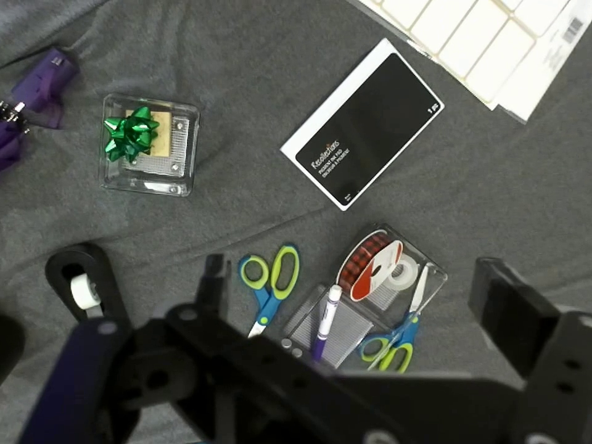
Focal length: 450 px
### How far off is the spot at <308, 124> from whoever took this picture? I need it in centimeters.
60.2

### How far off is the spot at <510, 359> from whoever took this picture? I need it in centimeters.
13.9

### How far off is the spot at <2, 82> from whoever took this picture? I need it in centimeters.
52.4

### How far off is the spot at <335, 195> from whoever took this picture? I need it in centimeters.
63.3

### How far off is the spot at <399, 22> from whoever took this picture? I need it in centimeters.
60.5

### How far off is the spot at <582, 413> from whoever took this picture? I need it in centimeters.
7.9

